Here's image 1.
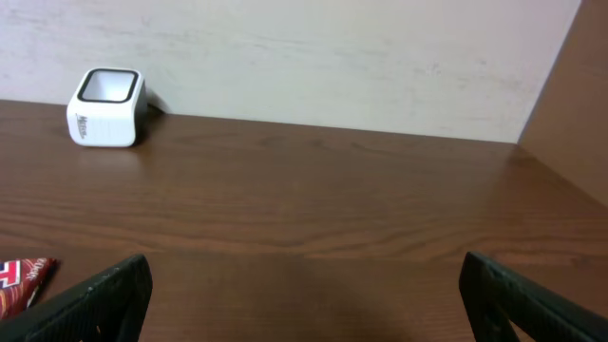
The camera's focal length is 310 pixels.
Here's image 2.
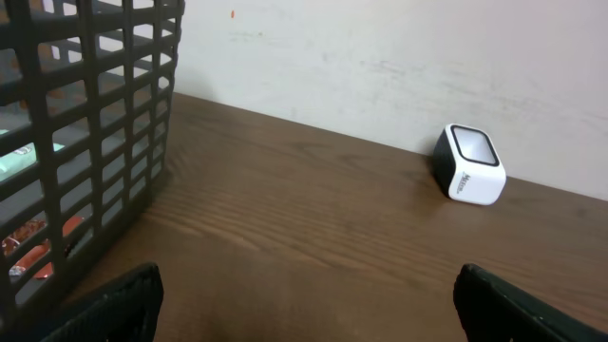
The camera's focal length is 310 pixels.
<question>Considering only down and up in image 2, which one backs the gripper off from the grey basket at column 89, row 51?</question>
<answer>Down</answer>
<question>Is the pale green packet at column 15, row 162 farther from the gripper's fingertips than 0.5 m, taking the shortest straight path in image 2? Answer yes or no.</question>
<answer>No</answer>
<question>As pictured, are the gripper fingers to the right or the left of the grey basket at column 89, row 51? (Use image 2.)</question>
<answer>Right</answer>
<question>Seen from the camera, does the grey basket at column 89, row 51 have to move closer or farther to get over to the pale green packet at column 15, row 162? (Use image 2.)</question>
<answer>Farther</answer>
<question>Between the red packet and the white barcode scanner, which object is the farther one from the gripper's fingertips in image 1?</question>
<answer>The white barcode scanner</answer>
